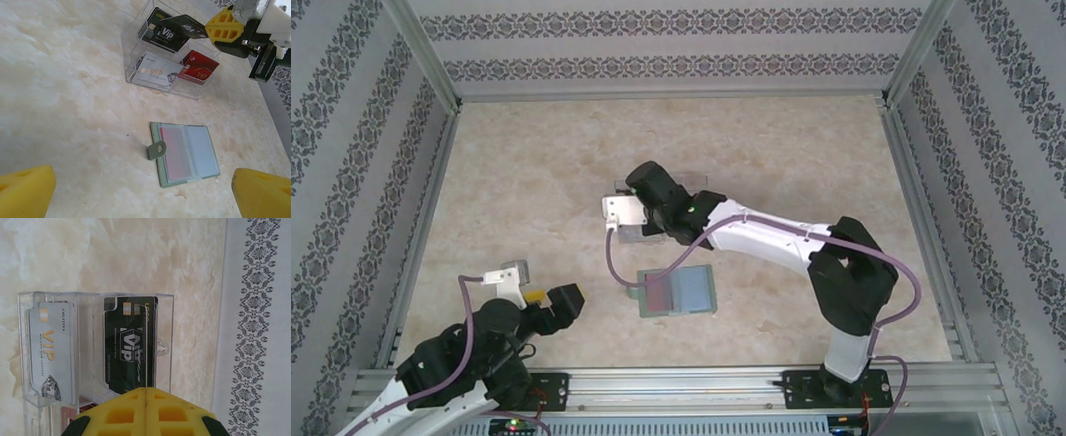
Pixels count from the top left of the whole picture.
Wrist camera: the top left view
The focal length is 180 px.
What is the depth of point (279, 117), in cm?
71.3
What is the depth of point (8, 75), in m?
0.20
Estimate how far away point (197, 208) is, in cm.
29.3
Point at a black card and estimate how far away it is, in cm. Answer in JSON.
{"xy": [184, 25], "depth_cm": 27.6}
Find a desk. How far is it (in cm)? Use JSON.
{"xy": [68, 90], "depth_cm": 24.0}
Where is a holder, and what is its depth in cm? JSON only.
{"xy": [202, 150], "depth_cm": 34.6}
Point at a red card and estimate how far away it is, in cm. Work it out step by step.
Pixel: (175, 152)
Edge pixels: (170, 127), (180, 179)
Apparent span = sqrt((180 - 170)**2 + (179 - 127)**2) = 53 px
Actual span ~ 8.7 cm
Distance = focal length * actual span / apparent span = 180 * 8.7 / 53 = 29.5 cm
